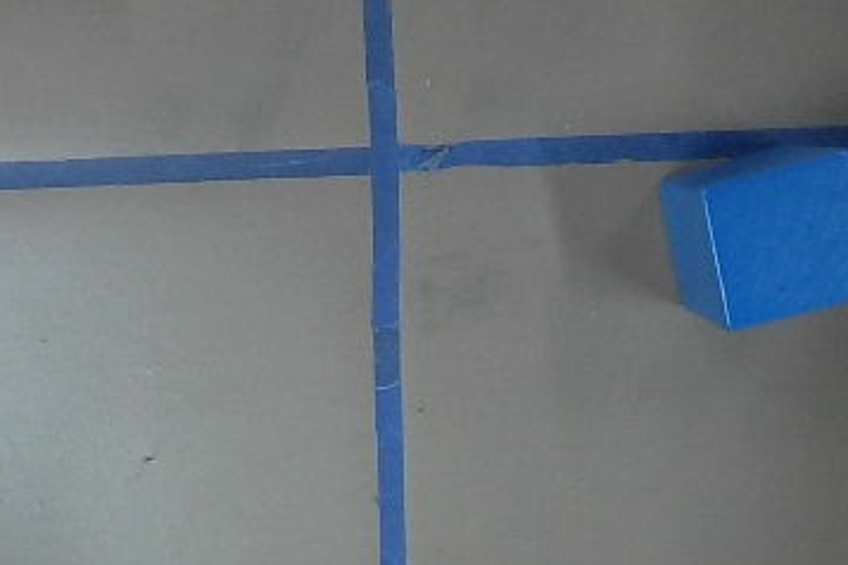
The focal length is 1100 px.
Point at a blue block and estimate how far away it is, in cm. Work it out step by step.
Position in the image: (763, 229)
Opposite edges: (750, 158), (787, 317)
Apparent span = √((787 − 750)² + (317 − 158)²) = 163 px
Physical span ≈ 5.4 cm
Depth = focal length × physical span ÷ apparent span = 1100 × 5.4 ÷ 163 = 36.4 cm
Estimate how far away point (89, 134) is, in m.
0.397
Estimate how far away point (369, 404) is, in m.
0.419
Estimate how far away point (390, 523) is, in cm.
43.1
